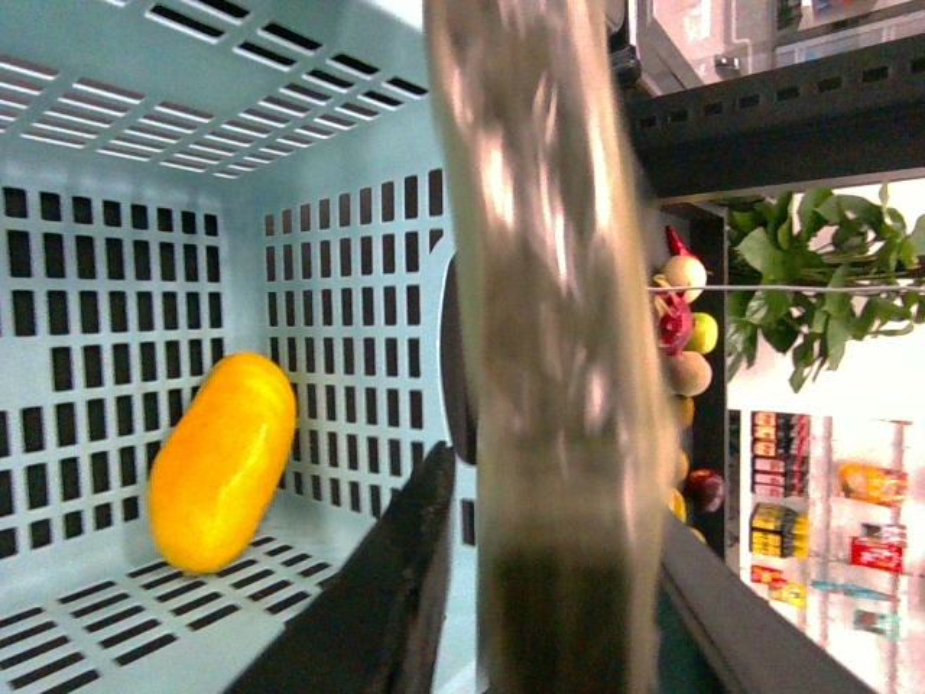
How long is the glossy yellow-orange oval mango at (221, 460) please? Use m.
I'd guess 0.113 m.

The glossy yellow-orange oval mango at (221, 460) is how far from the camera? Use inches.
Close to 11.5 in.

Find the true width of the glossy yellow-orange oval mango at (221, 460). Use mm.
Around 60 mm across.

